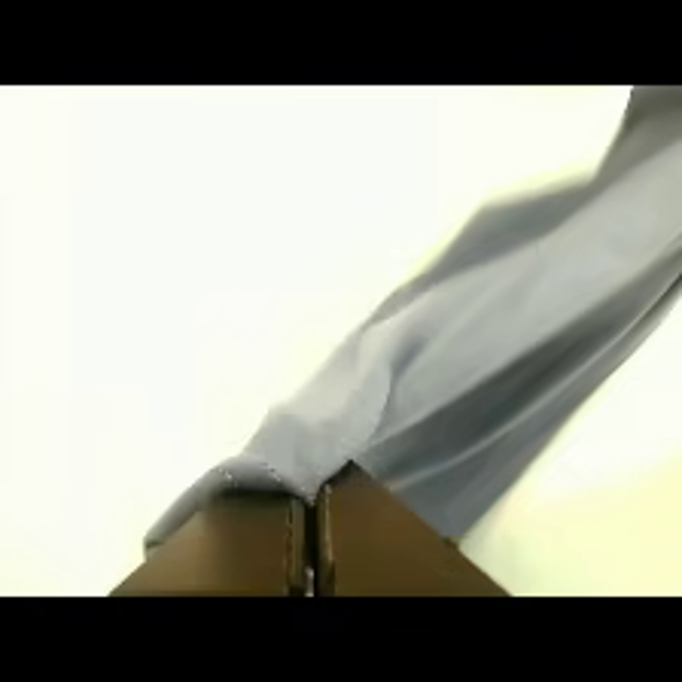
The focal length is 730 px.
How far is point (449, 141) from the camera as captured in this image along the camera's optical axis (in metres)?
0.63

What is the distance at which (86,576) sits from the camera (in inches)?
17.00

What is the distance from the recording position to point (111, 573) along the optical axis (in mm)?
438

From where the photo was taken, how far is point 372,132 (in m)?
0.59

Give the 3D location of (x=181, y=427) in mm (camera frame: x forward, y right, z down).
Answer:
(477, -89, 49)

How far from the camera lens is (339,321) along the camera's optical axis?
549 mm

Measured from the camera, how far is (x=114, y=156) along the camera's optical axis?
1.575 ft

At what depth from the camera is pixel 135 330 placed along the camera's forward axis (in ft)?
1.56

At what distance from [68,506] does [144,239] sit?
178 millimetres

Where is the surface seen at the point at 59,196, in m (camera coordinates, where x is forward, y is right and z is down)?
(0.461, -0.163, -0.099)

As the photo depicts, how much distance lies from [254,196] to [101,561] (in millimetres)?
269

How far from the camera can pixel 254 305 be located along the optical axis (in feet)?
1.70

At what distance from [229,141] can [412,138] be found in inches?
6.59

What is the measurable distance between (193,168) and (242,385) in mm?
154

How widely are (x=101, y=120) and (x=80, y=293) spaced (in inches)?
4.58

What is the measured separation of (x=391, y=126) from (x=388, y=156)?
1.03 inches

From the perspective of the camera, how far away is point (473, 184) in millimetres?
638

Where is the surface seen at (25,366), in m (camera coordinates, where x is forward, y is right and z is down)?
(0.440, -0.176, 0.008)
